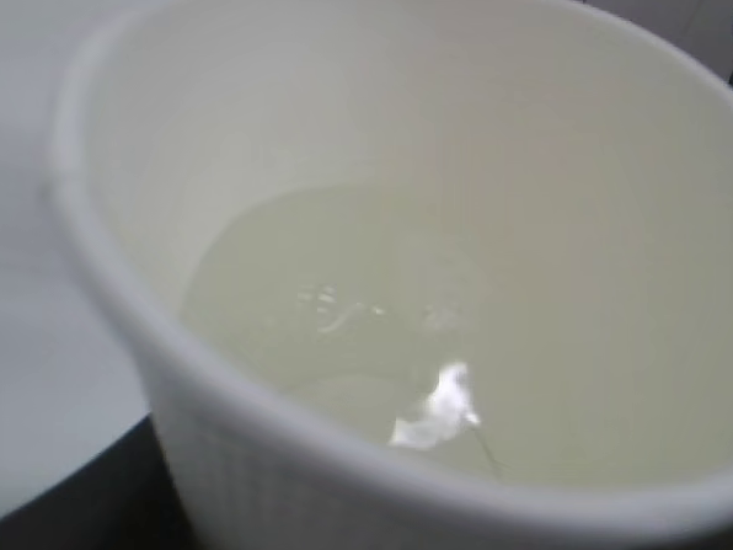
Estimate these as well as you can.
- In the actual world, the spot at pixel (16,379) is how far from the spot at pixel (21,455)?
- 3.4 centimetres
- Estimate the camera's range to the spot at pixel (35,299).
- 26.4 centimetres
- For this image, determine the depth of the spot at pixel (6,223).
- 29.3 centimetres
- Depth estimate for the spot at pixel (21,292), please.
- 26.5 centimetres
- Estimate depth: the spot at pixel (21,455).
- 21.4 centimetres
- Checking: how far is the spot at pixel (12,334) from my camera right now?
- 24.9 centimetres
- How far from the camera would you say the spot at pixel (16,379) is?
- 23.4 centimetres
